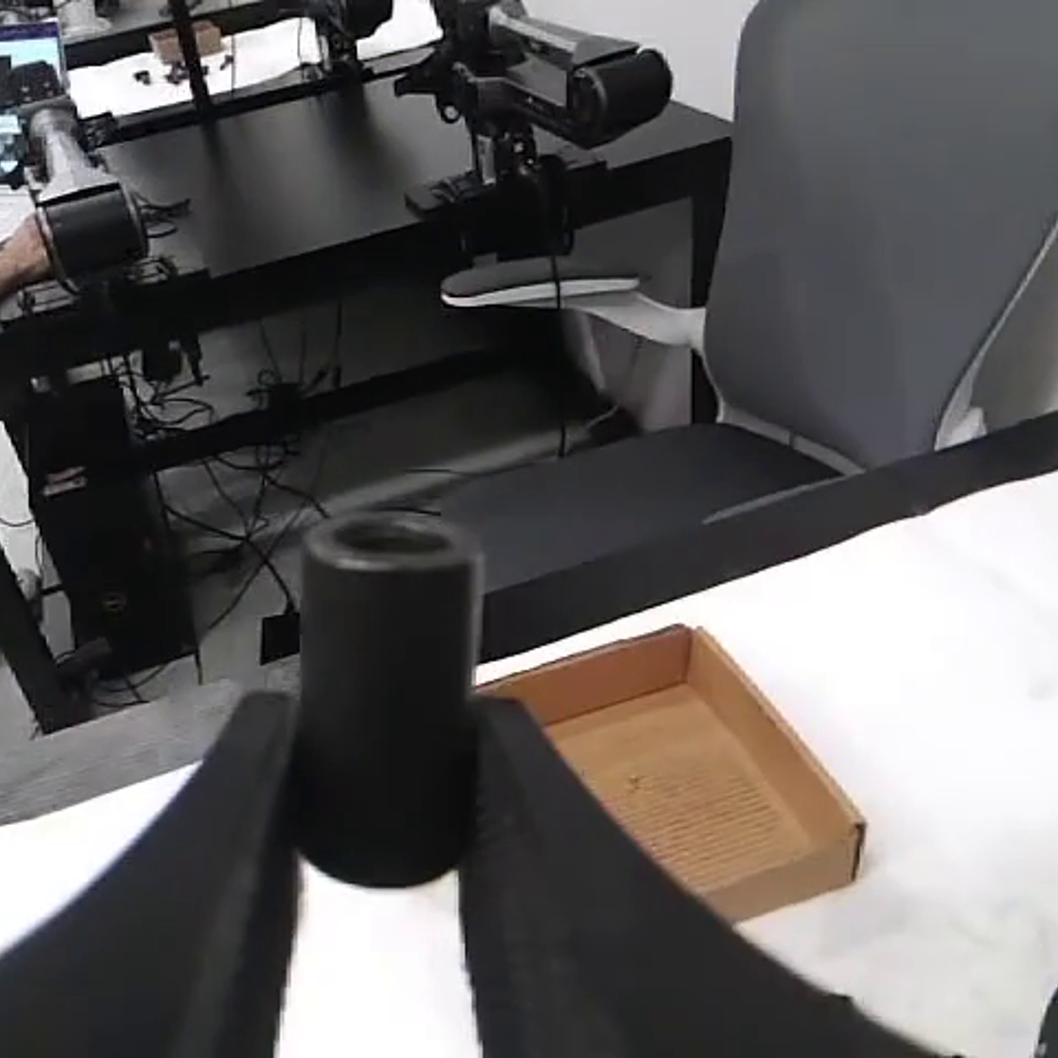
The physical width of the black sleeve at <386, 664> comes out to 1.7 centimeters.
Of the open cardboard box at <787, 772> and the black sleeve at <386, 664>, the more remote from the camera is the open cardboard box.
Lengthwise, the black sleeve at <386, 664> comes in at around 3.6 centimeters.
